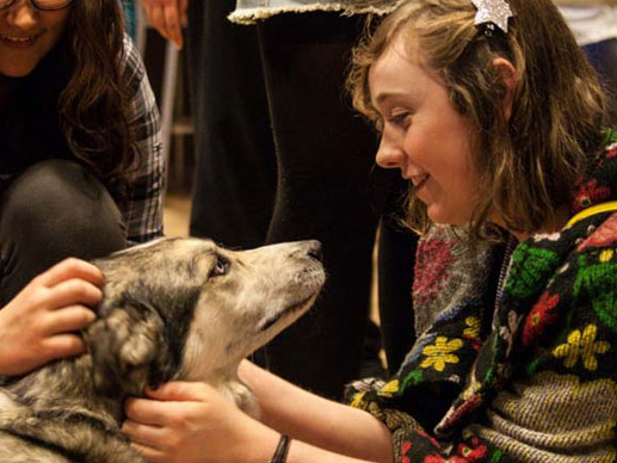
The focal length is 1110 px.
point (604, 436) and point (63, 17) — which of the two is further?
point (63, 17)

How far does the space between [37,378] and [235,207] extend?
1.37 m

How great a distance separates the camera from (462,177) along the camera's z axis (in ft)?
4.95

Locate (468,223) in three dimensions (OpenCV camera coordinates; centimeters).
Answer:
(23, -1, 158)

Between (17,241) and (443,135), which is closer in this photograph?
(443,135)

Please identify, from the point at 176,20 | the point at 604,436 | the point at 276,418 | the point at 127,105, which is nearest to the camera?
the point at 604,436

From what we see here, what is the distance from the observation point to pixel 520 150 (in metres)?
1.46

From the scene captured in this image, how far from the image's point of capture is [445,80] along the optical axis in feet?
4.82

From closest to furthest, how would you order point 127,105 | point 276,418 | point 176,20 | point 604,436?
point 604,436, point 276,418, point 127,105, point 176,20

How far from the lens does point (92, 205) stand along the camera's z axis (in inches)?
78.8

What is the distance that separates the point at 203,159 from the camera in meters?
2.84

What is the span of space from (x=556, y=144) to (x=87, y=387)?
0.69 meters

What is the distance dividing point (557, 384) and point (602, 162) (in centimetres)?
30

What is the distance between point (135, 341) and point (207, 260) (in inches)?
11.0

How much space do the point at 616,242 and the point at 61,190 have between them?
1.05 metres

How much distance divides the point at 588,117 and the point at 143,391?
699mm

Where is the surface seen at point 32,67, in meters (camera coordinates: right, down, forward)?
(-0.50, -0.30, 2.00)

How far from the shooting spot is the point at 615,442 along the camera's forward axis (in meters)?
1.35

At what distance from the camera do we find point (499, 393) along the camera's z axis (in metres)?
1.44

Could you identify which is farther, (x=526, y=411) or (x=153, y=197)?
(x=153, y=197)

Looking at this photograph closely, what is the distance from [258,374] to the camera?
1.69 metres

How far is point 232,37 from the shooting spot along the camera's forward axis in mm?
2660

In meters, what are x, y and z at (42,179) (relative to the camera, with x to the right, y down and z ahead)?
(-0.48, -0.09, 2.00)
